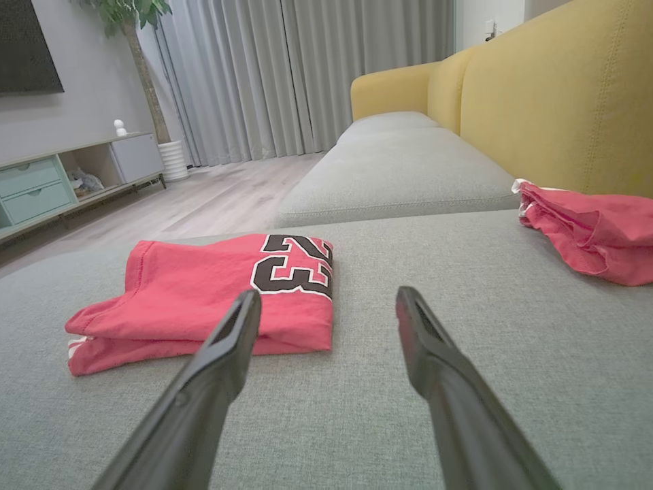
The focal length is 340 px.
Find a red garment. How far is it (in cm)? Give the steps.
Location: (186, 280)
Edges: (80, 311), (331, 286)
Size in pixels = √((331 - 80)² + (311 - 286)²) = 252 px
Real size ≈ 21.2 cm
Depth = focal length × real size / size in pixels = 340 × 21.2 / 252 = 28.6 cm
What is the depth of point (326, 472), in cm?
18.0
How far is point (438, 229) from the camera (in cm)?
41.6
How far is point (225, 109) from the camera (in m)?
3.753
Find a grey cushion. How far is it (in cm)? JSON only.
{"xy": [618, 368], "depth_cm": 20.4}
